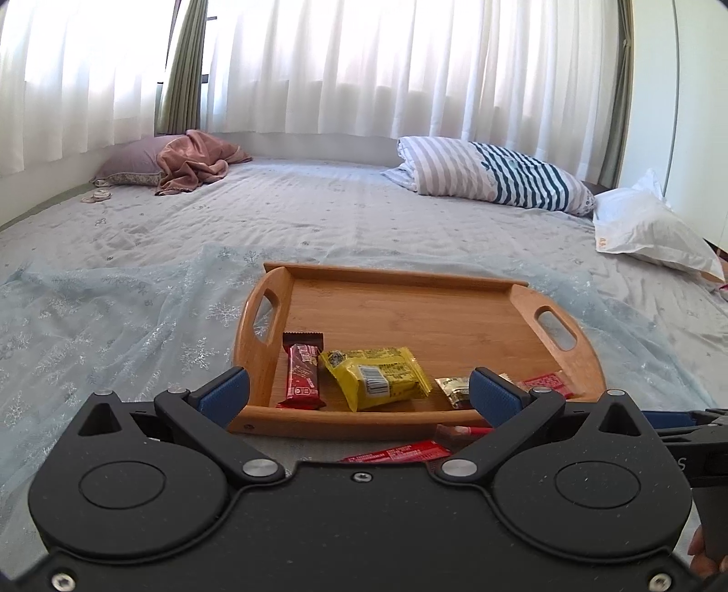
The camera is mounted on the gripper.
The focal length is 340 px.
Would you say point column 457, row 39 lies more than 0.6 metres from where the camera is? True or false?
true
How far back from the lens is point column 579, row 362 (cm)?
30.4 centimetres
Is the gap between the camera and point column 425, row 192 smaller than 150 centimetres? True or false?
true
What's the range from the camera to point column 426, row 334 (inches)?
14.0 inches
